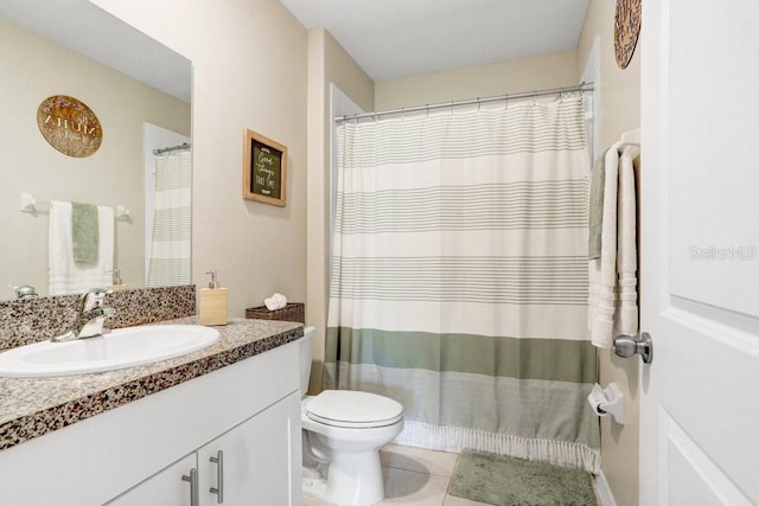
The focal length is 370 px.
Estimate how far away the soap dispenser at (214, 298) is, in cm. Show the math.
Endpoints: (212, 270), (213, 326)
True span ≈ 19.0 cm
Span in pixels = √((213 - 212)² + (326 - 270)²) = 56 px
Distance from the camera = focal length · true span / span in pixels = 370 · 19.0 / 56 = 125.5 cm
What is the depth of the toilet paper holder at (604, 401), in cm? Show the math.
Endpoints: (615, 383), (615, 422)
True span ≈ 15.5 cm
Span in pixels = 422 - 383 = 39 px
Distance from the camera = focal length · true span / span in pixels = 370 · 15.5 / 39 = 147.1 cm
